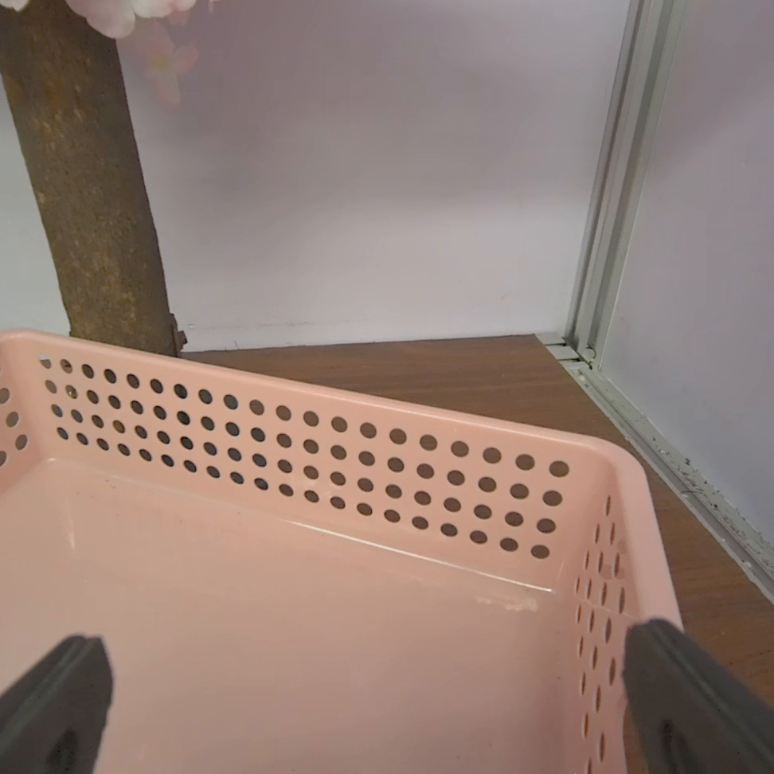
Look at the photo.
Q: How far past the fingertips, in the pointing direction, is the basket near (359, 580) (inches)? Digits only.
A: 4.9
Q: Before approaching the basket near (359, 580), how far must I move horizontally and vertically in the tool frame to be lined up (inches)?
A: right by 0.3, down by 4.7
